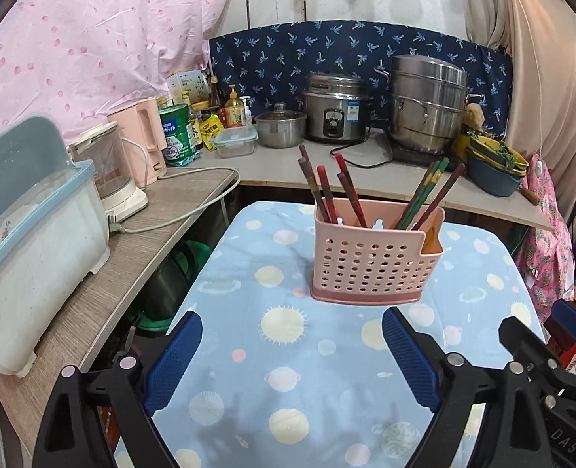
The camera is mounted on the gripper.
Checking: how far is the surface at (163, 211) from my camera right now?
19.2 in, roughly.
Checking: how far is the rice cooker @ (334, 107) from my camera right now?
29.1 in, roughly.
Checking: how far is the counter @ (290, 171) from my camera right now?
26.4 in, roughly.
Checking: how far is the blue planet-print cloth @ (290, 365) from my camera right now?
11.0 in, roughly.
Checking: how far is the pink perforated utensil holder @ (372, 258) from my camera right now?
11.6 in, roughly.
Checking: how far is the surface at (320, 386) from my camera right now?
10.1 in, roughly.
